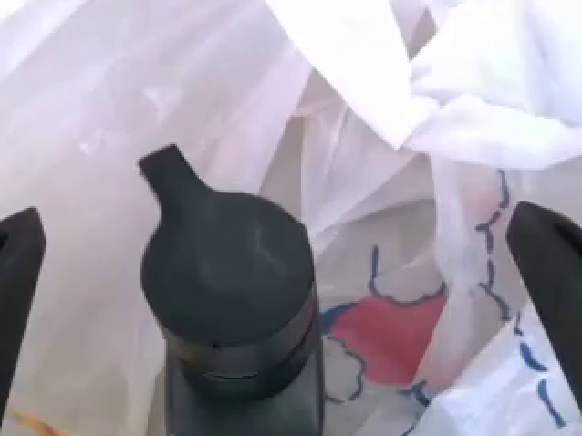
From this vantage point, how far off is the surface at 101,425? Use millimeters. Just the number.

209

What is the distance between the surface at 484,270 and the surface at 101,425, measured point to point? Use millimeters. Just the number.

145

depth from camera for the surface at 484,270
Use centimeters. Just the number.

19.8

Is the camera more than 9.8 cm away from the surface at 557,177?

Yep.

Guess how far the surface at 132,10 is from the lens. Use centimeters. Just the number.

19.9

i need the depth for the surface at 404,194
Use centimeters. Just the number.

24.3

